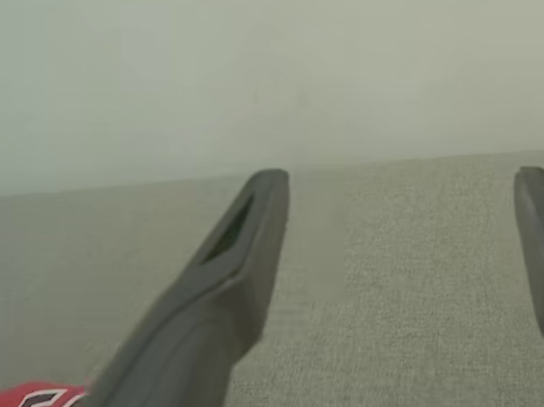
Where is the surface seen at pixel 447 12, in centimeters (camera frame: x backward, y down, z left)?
(-50.7, -18.0, -16.1)

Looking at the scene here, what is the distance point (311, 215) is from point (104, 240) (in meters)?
0.140

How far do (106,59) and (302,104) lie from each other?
20.9 centimetres

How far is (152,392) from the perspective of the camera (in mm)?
72

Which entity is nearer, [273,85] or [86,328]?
[86,328]

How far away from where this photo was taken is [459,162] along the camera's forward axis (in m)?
0.411

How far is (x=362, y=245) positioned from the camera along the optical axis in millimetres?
337

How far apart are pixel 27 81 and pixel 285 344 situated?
520mm

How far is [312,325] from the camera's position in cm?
29.4

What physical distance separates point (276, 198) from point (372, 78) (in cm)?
49.2

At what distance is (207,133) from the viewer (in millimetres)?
656

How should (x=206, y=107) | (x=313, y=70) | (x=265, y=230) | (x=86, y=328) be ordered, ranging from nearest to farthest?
(x=265, y=230) → (x=86, y=328) → (x=313, y=70) → (x=206, y=107)

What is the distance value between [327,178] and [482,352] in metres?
0.204

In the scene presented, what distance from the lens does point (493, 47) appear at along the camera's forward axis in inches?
20.10

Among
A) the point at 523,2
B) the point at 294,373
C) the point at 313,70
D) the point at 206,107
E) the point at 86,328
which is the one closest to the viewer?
the point at 294,373

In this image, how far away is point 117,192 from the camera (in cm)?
49.7

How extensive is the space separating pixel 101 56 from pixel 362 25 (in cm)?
27.9

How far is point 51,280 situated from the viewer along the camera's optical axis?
393 mm

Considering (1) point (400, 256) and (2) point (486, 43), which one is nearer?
(1) point (400, 256)

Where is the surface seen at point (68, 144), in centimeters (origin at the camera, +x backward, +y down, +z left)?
(-71.6, -7.0, 22.4)

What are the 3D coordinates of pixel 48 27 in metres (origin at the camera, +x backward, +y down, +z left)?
(-0.642, -0.184, 0.228)

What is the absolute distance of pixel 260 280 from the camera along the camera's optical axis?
9.1 cm

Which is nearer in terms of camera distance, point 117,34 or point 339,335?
point 339,335
